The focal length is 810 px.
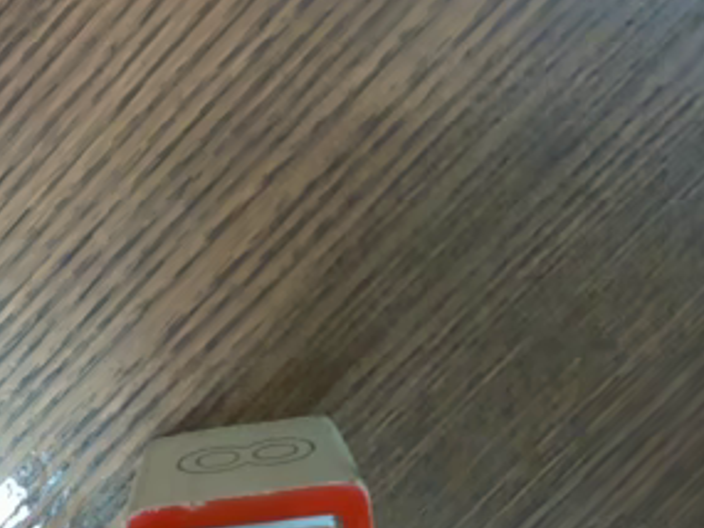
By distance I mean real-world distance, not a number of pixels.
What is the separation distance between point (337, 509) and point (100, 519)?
48 millimetres

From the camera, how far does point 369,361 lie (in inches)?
4.96

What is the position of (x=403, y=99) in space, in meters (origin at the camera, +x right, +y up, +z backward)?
(0.007, 0.024, -0.123)

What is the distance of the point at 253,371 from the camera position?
0.123 metres

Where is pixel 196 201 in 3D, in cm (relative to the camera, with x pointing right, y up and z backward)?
(-2.4, 0.9, -12.0)

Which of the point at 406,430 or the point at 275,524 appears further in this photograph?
the point at 406,430

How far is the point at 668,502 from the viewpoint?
5.35 inches

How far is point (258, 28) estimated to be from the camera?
119 mm

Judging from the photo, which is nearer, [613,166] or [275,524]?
[275,524]

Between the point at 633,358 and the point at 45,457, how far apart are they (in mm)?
95

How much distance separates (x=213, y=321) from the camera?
12.2 cm

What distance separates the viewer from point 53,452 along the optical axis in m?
0.120

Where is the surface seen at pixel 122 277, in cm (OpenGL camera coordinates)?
(-3.5, -0.2, -11.9)

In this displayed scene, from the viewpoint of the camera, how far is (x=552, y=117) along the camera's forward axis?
127mm

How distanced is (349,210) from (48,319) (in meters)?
0.049

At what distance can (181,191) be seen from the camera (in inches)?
4.70

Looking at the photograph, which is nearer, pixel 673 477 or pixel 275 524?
pixel 275 524

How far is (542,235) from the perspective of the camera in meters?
0.128

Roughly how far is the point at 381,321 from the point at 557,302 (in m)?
0.028
